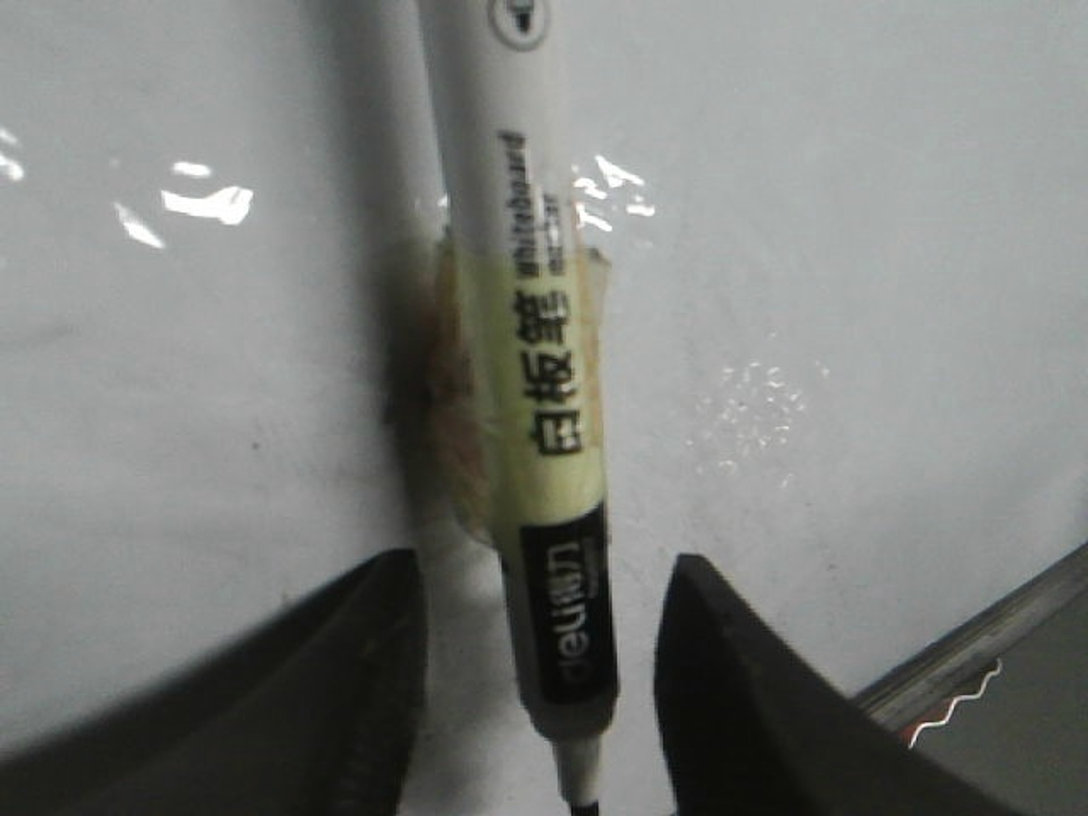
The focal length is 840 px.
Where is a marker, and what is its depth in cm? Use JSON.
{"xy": [493, 55], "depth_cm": 8.3}
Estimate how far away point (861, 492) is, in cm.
19.4
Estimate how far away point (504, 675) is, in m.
0.139
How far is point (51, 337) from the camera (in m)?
0.085
